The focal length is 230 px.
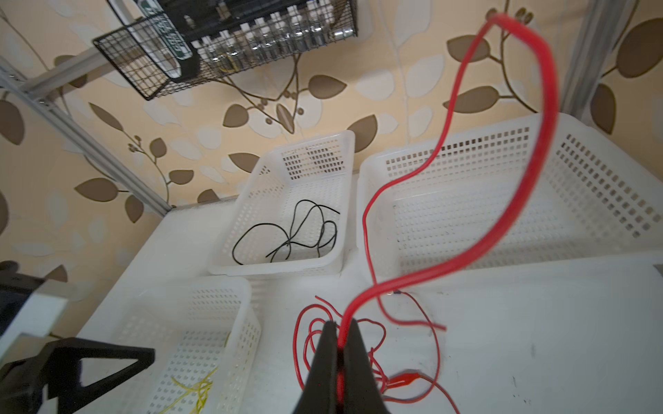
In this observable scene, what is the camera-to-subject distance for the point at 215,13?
0.997 ft

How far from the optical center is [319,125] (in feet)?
1.895

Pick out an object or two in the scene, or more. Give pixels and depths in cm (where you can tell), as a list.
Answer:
- red alligator clip (403, 378): 30.3 cm
- black cable (298, 233)

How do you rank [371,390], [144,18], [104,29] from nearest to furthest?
[371,390], [144,18], [104,29]

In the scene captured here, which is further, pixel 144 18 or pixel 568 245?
pixel 568 245

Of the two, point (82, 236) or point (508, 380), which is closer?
point (508, 380)

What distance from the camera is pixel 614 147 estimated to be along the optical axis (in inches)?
11.98

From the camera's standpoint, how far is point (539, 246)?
352 millimetres

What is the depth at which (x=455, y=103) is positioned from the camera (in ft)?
1.612

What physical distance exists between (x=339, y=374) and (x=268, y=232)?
51.2 cm

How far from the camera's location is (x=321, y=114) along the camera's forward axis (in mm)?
557

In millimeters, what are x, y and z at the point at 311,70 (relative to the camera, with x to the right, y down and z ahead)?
(-60, -259, 491)

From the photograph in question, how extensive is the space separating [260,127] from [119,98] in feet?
1.154

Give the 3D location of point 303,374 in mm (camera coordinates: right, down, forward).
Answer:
(-54, 244, 347)

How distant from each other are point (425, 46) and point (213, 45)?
36.9 centimetres

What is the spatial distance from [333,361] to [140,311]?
20.46 inches

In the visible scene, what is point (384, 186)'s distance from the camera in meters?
0.480

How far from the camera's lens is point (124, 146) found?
26.90 inches
